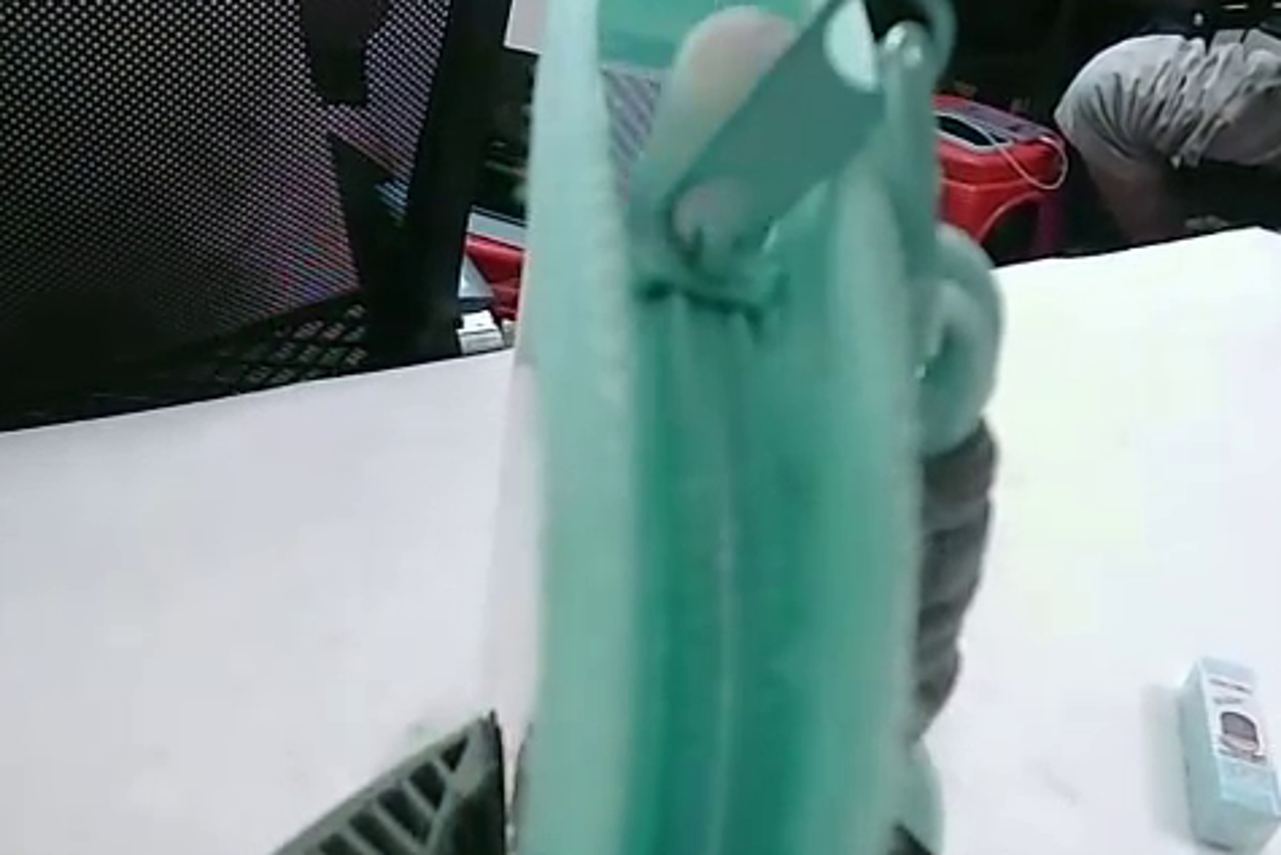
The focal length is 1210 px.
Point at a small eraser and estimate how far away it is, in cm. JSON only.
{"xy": [1228, 708], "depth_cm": 30.5}
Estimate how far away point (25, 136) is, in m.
0.53
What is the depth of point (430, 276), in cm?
68.6
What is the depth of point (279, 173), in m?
0.59
